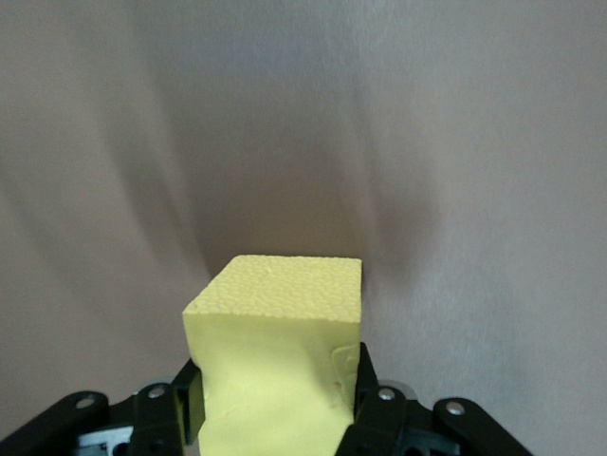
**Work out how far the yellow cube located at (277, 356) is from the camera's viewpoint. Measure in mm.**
120mm

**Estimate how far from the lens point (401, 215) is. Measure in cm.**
16.2cm

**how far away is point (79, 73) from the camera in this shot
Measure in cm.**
17.2cm

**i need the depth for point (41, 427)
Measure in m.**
0.096m

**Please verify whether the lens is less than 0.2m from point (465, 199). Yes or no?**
Yes

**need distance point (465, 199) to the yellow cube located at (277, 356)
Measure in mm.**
101mm

